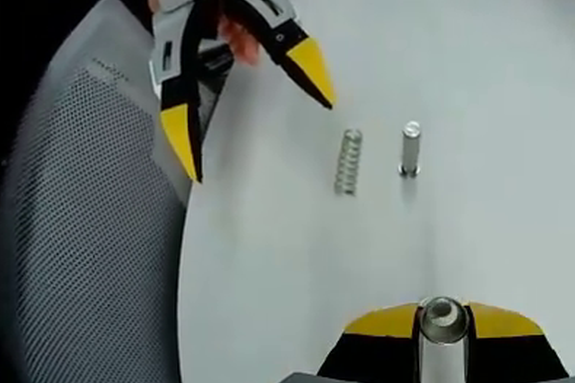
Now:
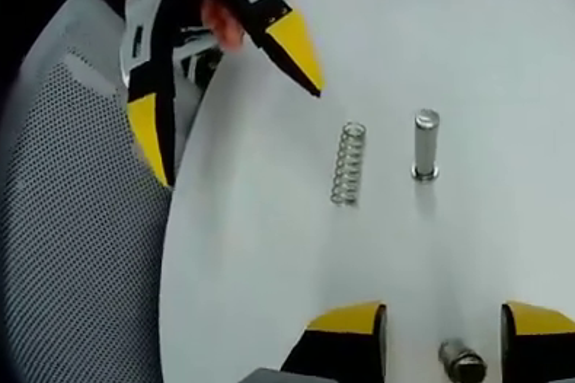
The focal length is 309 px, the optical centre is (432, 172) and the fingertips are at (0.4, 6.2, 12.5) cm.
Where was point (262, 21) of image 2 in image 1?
[282, 44]
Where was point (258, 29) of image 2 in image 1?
[279, 52]
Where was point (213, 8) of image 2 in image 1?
[228, 23]
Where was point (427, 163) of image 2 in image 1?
[411, 164]
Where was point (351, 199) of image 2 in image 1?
[350, 190]
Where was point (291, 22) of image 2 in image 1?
[308, 47]
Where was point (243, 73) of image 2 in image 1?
[256, 81]
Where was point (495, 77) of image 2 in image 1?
[473, 93]
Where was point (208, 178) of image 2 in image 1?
[226, 175]
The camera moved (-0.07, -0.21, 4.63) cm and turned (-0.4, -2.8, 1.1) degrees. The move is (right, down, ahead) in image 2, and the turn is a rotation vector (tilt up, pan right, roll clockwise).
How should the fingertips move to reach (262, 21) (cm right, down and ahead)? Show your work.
In image 1: (282, 44)
Lens distortion: too large to triangulate
Depth by eye ≈ 14.0 cm
Right of the camera ≈ -9.6 cm
Down from the camera ≈ -8.5 cm
Offset = (right, down, depth) - fingertips = (-9.6, -8.5, 14.0) - (0.4, 6.2, 12.5) = (-10.0, -14.7, 1.5) cm
Would the fingertips close on that exact spot? no
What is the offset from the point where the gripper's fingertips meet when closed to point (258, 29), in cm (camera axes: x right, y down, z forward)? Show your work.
In image 1: (279, 52)
Lens distortion: too large to triangulate
Depth by eye ≈ 14.1 cm
Right of the camera ≈ -9.9 cm
Down from the camera ≈ -8.0 cm
Offset = (right, down, depth) - fingertips = (-9.9, -8.0, 14.1) - (0.4, 6.2, 12.5) = (-10.3, -14.2, 1.6) cm
Would the fingertips close on that exact spot? no
